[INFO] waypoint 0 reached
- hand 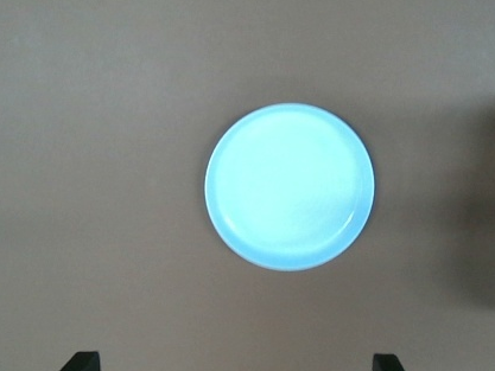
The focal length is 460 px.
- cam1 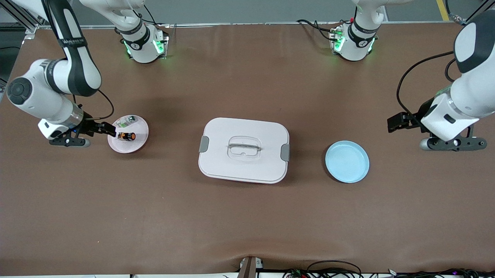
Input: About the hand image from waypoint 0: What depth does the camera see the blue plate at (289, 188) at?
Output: 51.7 cm
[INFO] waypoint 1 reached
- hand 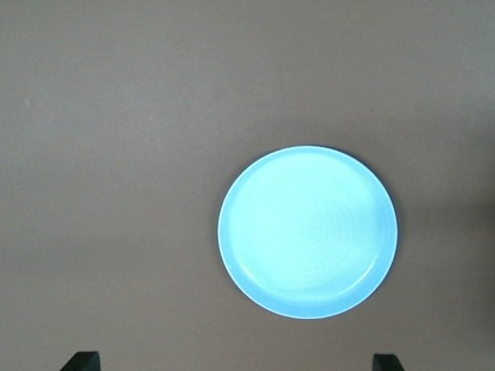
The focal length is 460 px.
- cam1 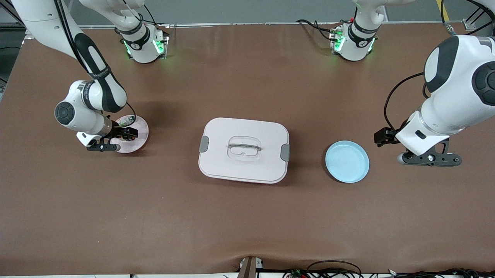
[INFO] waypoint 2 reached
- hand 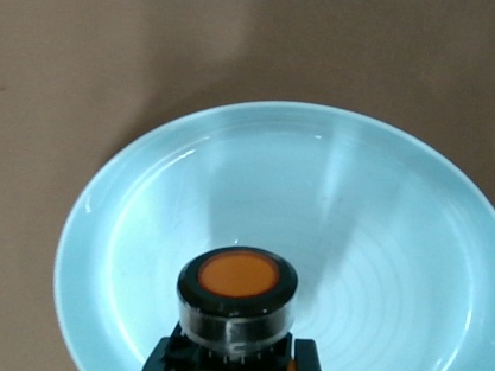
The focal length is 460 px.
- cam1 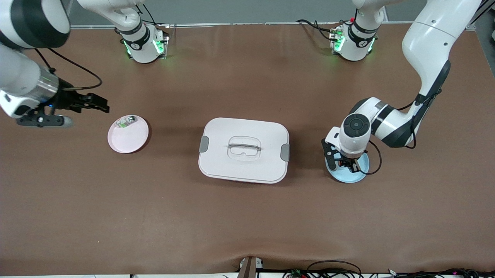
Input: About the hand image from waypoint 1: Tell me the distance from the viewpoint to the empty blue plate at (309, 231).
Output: 48.7 cm
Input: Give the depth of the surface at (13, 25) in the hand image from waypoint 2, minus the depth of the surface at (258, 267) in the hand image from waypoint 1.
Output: -32.9 cm
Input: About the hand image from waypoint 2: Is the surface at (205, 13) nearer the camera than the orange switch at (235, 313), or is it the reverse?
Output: The orange switch at (235, 313)
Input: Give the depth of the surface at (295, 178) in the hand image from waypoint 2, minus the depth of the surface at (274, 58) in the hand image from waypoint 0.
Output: -32.5 cm
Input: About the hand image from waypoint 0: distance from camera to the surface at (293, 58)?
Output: 49.5 cm
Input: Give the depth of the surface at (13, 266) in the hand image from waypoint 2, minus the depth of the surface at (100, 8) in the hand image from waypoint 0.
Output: -28.2 cm
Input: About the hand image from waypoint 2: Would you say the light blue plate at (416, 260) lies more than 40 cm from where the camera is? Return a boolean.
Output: False
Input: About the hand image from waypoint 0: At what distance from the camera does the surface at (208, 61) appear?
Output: 50.0 cm
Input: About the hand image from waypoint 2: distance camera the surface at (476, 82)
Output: 15.6 cm
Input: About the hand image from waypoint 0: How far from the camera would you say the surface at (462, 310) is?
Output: 54.2 cm
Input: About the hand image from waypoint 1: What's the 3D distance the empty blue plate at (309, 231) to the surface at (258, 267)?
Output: 6.9 cm
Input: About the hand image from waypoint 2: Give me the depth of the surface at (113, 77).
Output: 17.3 cm
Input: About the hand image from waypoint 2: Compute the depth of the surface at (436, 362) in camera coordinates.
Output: 19.4 cm
